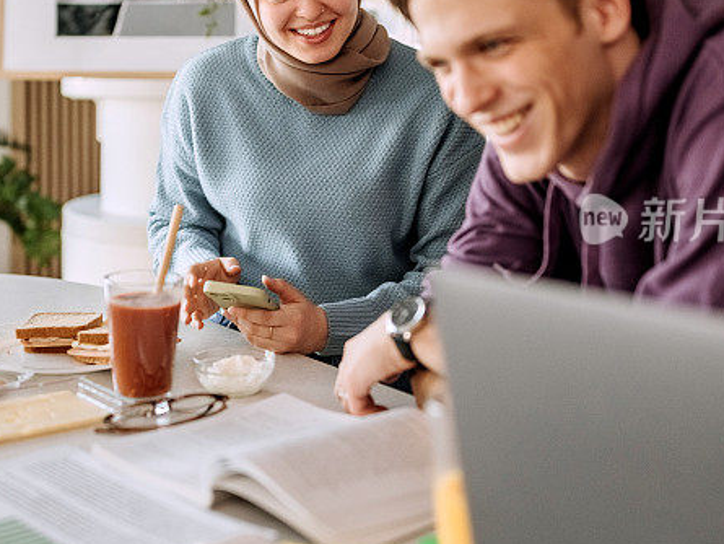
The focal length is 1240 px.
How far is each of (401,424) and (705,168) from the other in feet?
1.23

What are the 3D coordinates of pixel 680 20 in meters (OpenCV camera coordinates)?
(0.31, -0.25, 1.23)

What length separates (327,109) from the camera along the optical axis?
6.84ft

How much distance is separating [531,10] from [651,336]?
1.73 ft

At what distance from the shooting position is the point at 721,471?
0.75m

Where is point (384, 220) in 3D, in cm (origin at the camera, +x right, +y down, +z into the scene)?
(4, -8, 203)

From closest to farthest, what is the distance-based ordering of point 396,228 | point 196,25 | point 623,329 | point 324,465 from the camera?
point 623,329
point 324,465
point 396,228
point 196,25

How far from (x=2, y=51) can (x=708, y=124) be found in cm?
292

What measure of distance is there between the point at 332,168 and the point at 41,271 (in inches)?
122

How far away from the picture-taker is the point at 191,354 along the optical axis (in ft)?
5.48

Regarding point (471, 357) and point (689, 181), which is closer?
point (471, 357)

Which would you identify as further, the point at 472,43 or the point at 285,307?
the point at 285,307

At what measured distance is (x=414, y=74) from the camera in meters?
2.09

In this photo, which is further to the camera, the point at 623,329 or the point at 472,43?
the point at 472,43

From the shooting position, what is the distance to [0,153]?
4681 millimetres

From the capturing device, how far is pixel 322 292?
2052mm

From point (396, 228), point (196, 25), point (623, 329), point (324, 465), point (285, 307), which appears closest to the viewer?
point (623, 329)

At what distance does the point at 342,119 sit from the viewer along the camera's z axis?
6.83ft

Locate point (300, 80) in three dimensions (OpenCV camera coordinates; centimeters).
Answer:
(-10, -32, 206)

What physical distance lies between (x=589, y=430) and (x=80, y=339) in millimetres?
958

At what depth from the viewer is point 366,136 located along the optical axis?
2.05 metres

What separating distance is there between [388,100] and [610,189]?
84 centimetres

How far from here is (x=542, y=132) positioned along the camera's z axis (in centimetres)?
124
